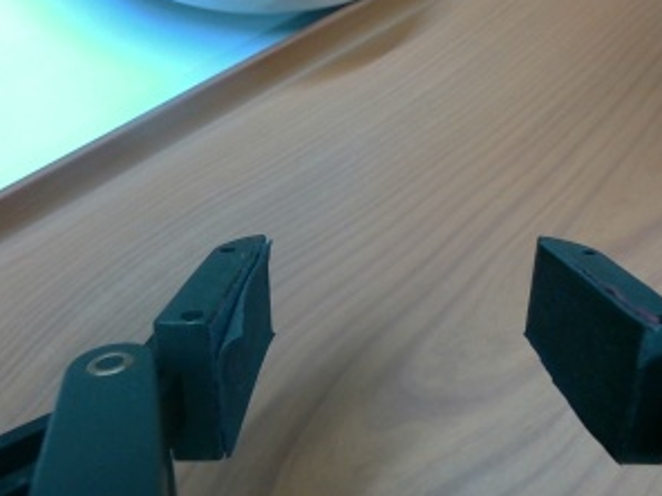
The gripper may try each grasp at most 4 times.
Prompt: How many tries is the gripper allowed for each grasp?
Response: It is allowed at most 4 tries for each grasp.

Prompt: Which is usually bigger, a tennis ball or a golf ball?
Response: A tennis ball.

Prompt: Report the depth value at point (544,302). Answer in mm. Number only.
Response: 94

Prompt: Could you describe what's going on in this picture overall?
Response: Two dark gripper jaws are held open with nothing between them. Beyond them is a wood-grained surface, with a bright bluish-green area and part of a pale, rounded object at the top left.

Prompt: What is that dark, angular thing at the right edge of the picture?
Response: It is one of the gripper's jaws.

Prompt: Let me know the depth of point (282,90). Answer in mm. Number only.
Response: 183

Prompt: What distance separates point (613,414) from the camera (mm)? Number only.
Response: 74

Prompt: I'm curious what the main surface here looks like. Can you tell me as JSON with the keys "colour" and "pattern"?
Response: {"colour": "brown", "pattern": "wood grain"}

Prompt: How far is the brass-ringed rivet seen at (110,363) from me, looking through this camera (mm)? Number only.
Response: 70

